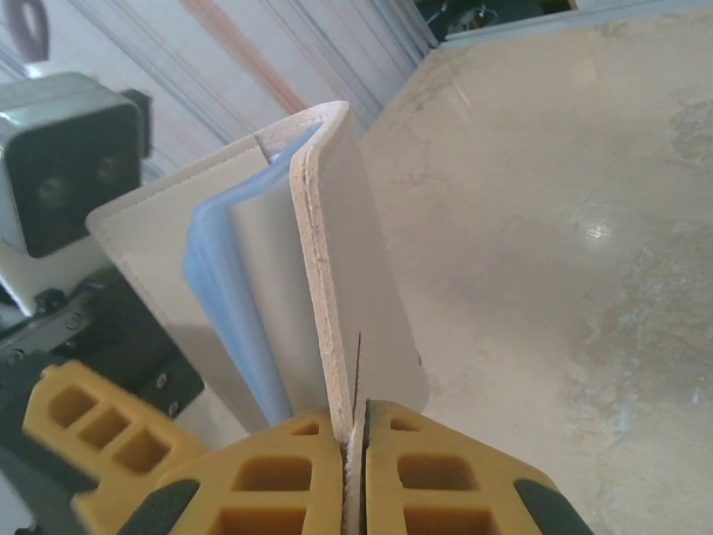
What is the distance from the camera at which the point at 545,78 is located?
21.01 inches

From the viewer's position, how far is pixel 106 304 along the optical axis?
15.9 cm

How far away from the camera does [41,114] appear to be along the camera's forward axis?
0.397 feet

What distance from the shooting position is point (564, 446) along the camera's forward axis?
0.302 metres

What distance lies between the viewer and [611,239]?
0.364 metres

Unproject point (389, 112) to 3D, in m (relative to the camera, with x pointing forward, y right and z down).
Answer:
(0.739, 0.054, -0.250)

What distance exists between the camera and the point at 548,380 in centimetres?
33.3

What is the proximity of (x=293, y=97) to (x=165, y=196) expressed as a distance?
0.641 m

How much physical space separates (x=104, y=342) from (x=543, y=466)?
0.902 feet

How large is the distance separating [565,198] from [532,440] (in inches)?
8.54

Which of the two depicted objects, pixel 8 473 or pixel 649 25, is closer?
pixel 8 473

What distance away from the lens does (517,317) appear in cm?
37.9

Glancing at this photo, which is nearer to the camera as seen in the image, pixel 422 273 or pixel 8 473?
pixel 8 473

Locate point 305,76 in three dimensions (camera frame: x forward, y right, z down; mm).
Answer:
(734, -82, -306)

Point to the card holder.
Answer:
(359, 275)

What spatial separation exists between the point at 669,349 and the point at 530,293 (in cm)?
10.8

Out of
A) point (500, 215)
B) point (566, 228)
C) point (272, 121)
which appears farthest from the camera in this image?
point (272, 121)

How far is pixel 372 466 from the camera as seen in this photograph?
0.222 feet
